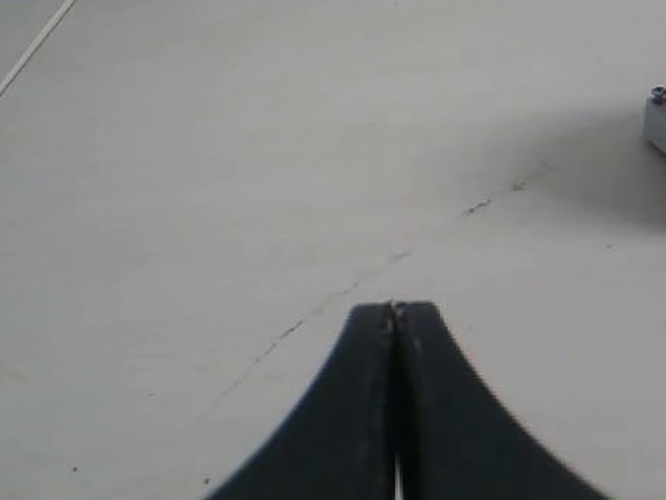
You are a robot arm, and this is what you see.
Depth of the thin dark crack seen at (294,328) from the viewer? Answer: 33.0 cm
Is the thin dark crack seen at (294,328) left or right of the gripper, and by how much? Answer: 4.3 cm to the left
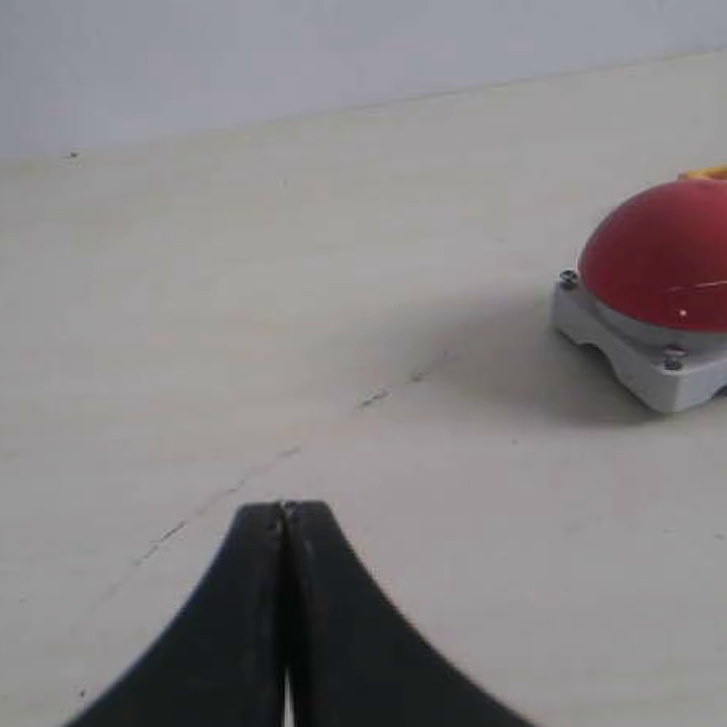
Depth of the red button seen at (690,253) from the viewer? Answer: 30.3 cm
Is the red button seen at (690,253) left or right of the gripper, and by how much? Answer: 15.6 cm to the right
